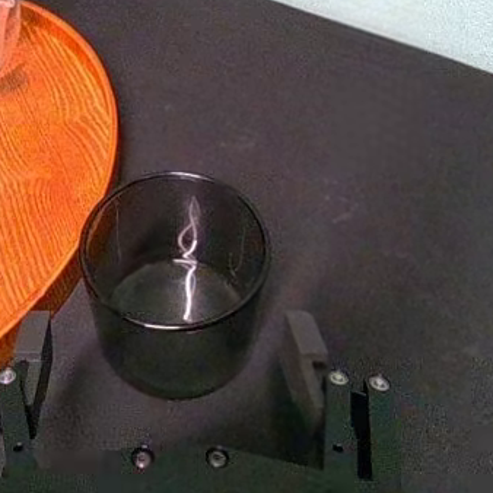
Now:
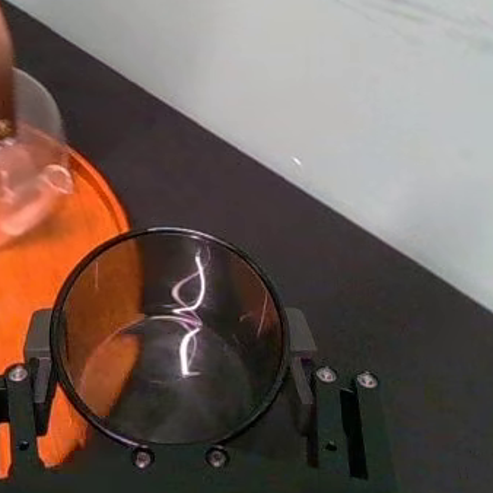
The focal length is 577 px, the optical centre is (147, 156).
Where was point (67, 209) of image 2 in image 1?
[32, 62]
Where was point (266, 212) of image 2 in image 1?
[250, 32]
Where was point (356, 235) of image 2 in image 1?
[352, 37]
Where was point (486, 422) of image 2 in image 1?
out of view
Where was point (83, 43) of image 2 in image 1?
out of view
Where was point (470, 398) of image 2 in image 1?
out of view
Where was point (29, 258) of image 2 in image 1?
out of view
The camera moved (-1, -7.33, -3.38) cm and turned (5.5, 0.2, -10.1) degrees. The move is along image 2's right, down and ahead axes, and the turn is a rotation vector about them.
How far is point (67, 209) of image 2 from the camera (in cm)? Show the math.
Match in image 1: (32, 62)
Lens distortion: small
With the camera's turn undone = (32, 62) rotated by (-5.5, -0.2, 10.1) degrees = (45, 99)
Parallax in y = 99 - 209 = -110 px
Pixels from centre = 99 - 156 = -57 px
Depth = (focal length * move down - pixels from centre * move ahead) / parallax = (577 * (-7.33) - (-57) * (-3.38)) / (-110) = (-4229.41 - 192.66) / (-110) = -4422.07 / (-110) = 40.2 cm
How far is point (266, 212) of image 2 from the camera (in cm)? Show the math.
Match in image 1: (250, 32)
Lens distortion: small
With the camera's turn undone = (250, 32) rotated by (-5.5, -0.2, 10.1) degrees = (262, 108)
Parallax in y = 108 - 212 = -104 px
Pixels from centre = 108 - 156 = -48 px
Depth = (focal length * move down - pixels from centre * move ahead) / parallax = (577 * (-7.33) - (-48) * (-3.38)) / (-104) = (-4229.41 - 162.24) / (-104) = -4391.65 / (-104) = 42.2 cm
